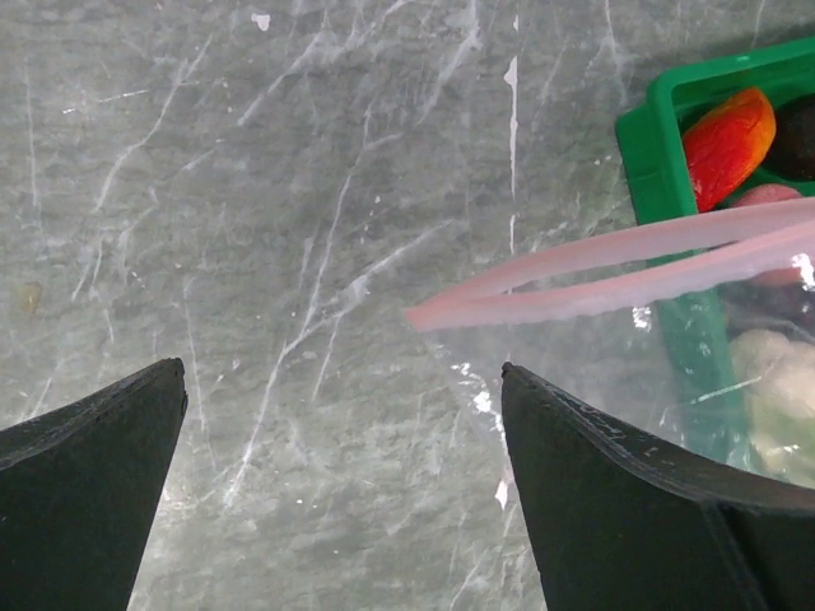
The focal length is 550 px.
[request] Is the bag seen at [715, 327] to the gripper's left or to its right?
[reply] The answer is right.
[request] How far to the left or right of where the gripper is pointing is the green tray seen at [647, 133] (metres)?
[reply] Best guess: 0.201 m to the right.
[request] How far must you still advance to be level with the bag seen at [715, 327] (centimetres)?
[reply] About 15.2 cm.
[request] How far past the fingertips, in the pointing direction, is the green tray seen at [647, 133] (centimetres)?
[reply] The green tray seen at [647, 133] is 25.4 cm ahead.
